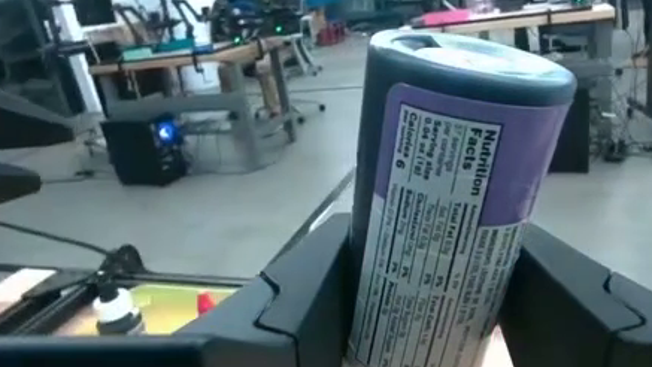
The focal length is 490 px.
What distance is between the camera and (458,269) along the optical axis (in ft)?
0.255

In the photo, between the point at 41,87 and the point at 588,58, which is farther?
the point at 41,87

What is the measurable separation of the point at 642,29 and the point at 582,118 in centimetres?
109.8

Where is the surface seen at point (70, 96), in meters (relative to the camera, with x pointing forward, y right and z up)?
(5.011, -2.474, 0.865)

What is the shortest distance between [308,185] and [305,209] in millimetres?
330

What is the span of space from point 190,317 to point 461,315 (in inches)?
20.71

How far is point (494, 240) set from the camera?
0.250 feet

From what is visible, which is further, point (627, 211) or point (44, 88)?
point (44, 88)

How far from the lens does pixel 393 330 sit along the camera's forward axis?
0.084 metres

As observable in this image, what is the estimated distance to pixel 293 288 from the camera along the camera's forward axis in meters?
0.072

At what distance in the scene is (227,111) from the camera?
3403mm

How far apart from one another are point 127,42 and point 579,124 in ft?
10.421

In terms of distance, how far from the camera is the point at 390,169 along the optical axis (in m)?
0.077

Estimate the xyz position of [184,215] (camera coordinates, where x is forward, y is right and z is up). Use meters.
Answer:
(3.003, -0.823, -0.184)

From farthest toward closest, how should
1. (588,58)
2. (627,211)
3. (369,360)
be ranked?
(588,58) > (627,211) > (369,360)

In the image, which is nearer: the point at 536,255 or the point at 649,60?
the point at 536,255

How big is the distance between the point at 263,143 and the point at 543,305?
375.8 centimetres

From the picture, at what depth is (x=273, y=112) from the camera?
12.661 feet

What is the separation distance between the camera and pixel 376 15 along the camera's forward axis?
5.256 meters

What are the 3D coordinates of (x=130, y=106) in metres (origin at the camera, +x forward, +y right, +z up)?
(3.593, -1.370, 0.552)

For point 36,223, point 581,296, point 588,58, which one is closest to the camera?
point 581,296

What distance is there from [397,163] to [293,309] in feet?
0.088

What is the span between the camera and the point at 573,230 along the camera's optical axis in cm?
201.2
